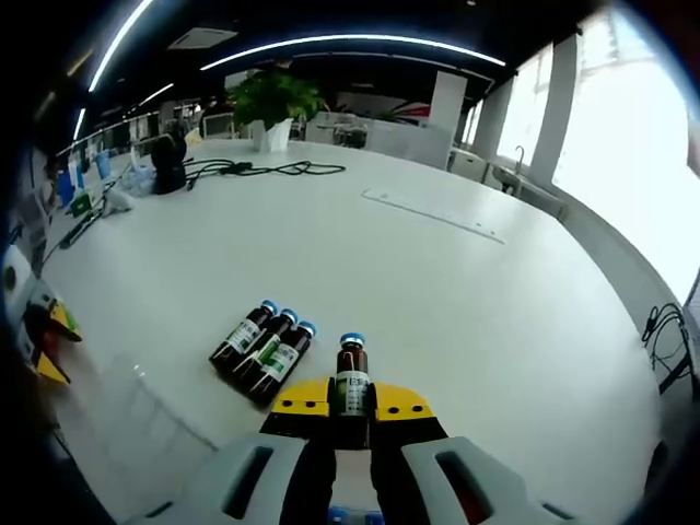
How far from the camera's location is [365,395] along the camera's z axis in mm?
98

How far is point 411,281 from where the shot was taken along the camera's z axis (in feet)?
0.809

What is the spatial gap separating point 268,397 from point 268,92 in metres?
0.808

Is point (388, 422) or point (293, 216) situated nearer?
point (388, 422)

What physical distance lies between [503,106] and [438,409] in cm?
474.1

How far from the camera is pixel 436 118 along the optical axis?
4292 mm

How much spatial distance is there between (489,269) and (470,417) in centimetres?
22.2

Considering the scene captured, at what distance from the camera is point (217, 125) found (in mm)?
2208

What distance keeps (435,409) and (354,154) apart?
0.880m

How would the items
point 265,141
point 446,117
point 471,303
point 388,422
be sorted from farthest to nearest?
point 446,117 > point 265,141 > point 471,303 > point 388,422

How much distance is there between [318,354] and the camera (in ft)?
0.524

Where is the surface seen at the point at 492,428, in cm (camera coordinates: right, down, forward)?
(9.8, 12.0, 11.9)

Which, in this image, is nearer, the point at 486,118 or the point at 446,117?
the point at 486,118

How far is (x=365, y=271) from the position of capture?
0.248 meters

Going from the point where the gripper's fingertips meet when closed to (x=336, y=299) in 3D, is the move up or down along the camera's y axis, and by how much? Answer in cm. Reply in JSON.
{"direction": "up", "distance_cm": 2.6}

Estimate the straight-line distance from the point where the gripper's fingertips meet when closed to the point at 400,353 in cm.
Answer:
5.0

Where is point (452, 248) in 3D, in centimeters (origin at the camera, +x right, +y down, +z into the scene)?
(13.5, -2.7, 32.0)

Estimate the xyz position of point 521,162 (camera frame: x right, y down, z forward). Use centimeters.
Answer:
(180.3, -118.0, 192.9)

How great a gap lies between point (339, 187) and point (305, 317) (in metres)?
0.348

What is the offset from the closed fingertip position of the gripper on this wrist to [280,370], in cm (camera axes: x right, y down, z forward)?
(-6.2, 0.9, 0.1)

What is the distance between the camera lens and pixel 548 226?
1.956 ft

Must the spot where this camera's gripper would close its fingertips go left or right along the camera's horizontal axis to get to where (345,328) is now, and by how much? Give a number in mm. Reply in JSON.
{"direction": "left", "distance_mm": 24}

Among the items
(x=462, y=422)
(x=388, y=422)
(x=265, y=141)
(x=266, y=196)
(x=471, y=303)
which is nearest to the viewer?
(x=388, y=422)

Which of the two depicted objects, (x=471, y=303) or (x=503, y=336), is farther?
(x=471, y=303)

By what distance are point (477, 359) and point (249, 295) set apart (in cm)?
21.2

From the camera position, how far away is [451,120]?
4.215m

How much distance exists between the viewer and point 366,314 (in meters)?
0.200
